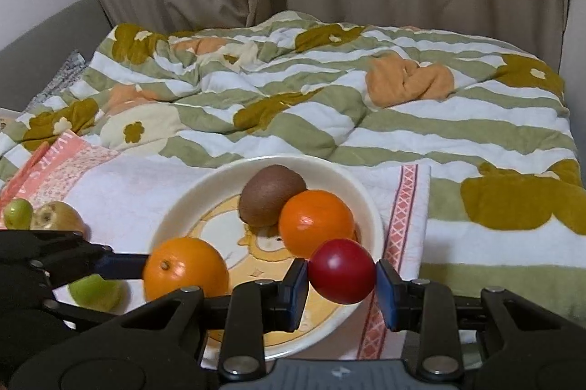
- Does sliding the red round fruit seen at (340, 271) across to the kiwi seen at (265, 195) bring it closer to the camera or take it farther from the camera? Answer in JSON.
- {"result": "farther"}
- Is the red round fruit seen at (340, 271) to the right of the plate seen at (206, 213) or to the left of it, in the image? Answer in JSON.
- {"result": "right"}
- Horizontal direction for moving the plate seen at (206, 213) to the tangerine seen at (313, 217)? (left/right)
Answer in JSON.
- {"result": "right"}
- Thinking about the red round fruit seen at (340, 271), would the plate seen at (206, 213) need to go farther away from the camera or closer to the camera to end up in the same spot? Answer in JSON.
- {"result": "closer"}
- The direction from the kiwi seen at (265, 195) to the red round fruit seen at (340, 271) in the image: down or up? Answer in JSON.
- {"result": "down"}
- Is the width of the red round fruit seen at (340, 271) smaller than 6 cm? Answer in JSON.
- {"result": true}
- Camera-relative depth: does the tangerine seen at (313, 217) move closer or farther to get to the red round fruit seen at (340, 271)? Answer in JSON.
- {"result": "closer"}
